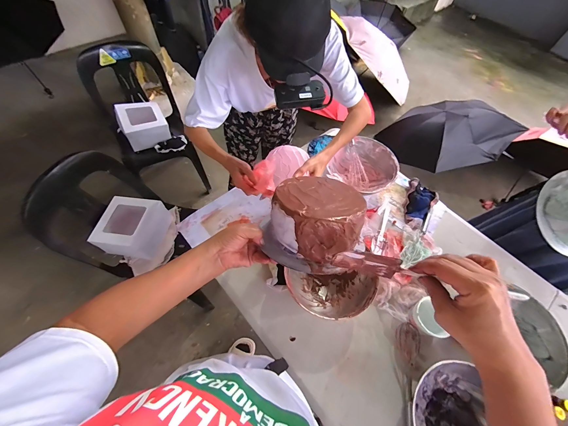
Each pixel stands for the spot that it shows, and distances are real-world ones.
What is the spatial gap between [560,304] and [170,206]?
4.890 ft

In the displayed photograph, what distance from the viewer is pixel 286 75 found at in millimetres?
506

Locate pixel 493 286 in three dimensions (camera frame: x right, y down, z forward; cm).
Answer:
(21.9, 7.7, 26.0)

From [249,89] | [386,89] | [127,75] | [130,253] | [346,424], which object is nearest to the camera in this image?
[346,424]

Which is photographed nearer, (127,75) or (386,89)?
(127,75)

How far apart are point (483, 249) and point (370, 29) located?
7.035 ft

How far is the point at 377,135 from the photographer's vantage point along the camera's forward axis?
225.4cm

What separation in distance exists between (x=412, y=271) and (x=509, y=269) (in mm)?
714

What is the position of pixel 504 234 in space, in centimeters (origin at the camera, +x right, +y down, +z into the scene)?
(88.8, 8.5, 100.0)

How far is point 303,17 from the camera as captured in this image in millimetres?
450

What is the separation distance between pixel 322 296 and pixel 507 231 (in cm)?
84.7

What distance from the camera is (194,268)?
412mm

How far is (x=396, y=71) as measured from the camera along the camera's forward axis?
2.168 metres

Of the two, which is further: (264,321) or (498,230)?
(498,230)

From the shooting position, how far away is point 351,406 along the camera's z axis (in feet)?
1.945

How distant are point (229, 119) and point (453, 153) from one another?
157.9 centimetres

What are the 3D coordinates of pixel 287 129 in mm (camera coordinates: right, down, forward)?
(17, -381, 1127)

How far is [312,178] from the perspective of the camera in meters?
0.472

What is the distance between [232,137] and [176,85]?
1544 millimetres

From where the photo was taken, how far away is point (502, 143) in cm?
171.6

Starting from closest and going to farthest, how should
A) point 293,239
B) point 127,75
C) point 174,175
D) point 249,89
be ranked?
point 293,239
point 249,89
point 127,75
point 174,175

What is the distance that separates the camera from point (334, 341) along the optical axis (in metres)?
0.658

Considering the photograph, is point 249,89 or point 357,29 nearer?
point 249,89
